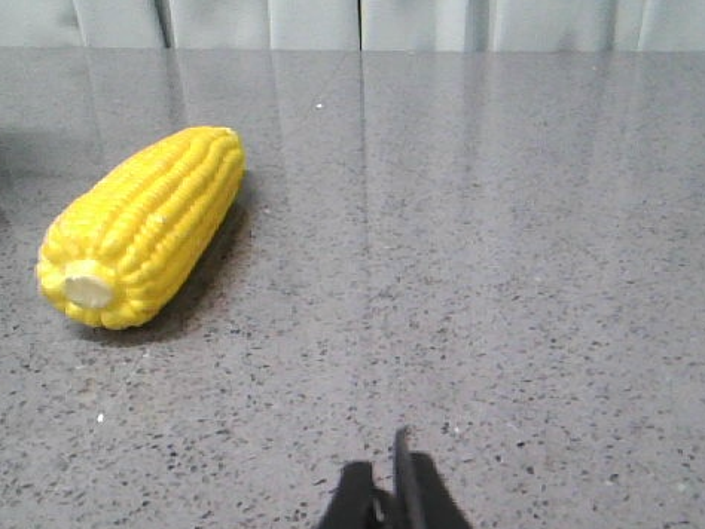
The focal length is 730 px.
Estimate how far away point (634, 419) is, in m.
0.237
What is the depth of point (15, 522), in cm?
20.3
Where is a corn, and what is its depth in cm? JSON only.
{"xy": [121, 250], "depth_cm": 26.2}
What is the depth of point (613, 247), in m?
0.345
